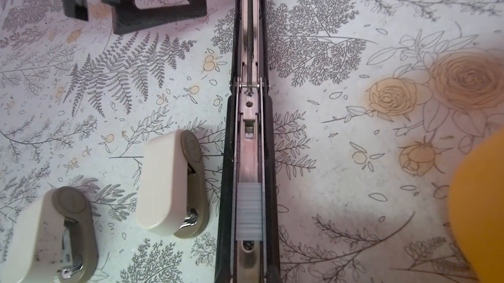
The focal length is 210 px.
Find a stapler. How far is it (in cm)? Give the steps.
Position in the image: (52, 247)
Opposite edges: (39, 197), (51, 280)
Size in pixels = √((51 − 39)² + (280 − 197)²) = 84 px
True size ≈ 5.3 cm
Depth = focal length × true size ÷ size in pixels = 210 × 5.3 ÷ 84 = 13.2 cm
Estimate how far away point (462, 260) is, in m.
0.101
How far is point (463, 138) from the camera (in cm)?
11.6
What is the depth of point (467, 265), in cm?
10.0
